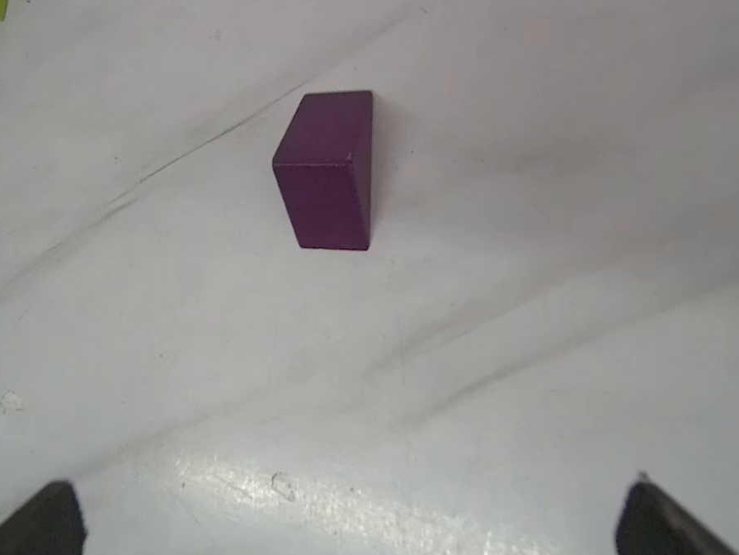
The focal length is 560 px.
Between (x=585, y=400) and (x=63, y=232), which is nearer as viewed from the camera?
(x=585, y=400)

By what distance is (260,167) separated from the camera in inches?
8.77

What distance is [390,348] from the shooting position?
215 mm

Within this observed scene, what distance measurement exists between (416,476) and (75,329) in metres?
0.161

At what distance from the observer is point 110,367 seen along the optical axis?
0.810 ft

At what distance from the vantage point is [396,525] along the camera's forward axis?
0.219 m

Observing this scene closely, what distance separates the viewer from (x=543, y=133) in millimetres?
195

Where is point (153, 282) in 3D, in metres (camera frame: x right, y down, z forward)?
(-0.094, 0.001, 0.239)

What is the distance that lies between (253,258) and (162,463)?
9.1 cm

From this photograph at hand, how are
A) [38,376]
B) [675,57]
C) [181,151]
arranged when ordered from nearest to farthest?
[675,57]
[181,151]
[38,376]

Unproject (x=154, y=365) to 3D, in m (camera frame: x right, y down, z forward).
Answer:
(-0.093, 0.034, 0.241)

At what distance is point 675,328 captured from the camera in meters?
0.190

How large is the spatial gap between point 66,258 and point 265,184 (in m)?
0.104

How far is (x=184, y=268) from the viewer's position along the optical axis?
235 mm

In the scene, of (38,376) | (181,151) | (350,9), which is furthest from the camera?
(38,376)

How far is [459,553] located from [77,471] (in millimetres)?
167

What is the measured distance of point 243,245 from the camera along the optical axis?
227mm

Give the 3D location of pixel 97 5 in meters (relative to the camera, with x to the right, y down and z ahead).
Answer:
(-0.126, -0.117, 0.237)

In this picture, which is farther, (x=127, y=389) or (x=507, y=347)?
(x=127, y=389)

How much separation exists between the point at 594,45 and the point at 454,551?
17.5cm

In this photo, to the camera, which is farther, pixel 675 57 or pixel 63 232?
pixel 63 232

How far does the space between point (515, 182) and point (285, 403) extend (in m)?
0.119

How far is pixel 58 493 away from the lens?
9.3 centimetres
